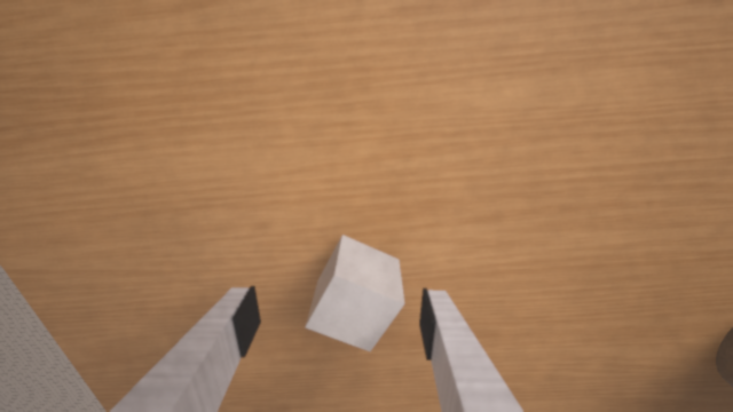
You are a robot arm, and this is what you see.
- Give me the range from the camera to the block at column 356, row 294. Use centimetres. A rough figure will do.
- 10 cm.
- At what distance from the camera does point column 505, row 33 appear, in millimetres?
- 88 mm.
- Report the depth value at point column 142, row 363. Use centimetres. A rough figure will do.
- 15 cm.
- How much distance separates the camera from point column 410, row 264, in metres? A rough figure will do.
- 0.12 m.
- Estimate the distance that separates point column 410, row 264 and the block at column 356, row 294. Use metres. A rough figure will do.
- 0.03 m.
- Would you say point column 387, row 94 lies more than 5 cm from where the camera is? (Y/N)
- Y.
